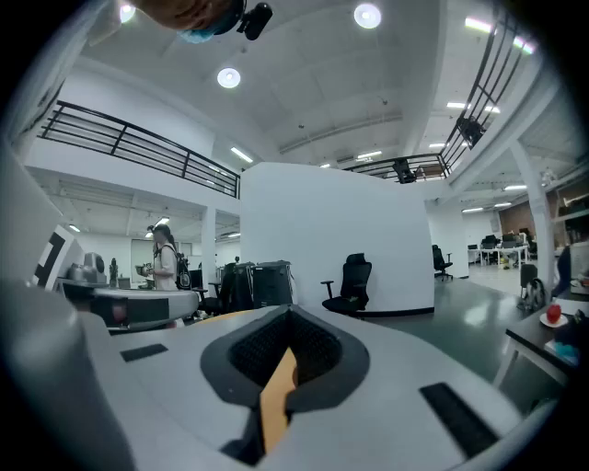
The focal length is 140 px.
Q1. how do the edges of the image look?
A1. the corners are dark and rounded off, like a fisheye lens.

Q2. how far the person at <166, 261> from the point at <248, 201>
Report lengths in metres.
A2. roughly 2.32 metres

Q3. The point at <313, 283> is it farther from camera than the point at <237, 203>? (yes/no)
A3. no

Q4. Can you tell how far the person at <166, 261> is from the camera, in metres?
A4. roughly 1.08 metres

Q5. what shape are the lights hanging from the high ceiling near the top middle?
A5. they look round.

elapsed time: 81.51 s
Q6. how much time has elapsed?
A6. 81.51 s

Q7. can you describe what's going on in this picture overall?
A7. it's a wide fisheye view of a big white office or workshop with an upper level behind black railings. a pale surface with a dark, pointed opening and a tan strip fills the foreground, with black office chairs and a white partition wall behind it. someone with long hair is standing over on the left, and there are desks further back on the right.

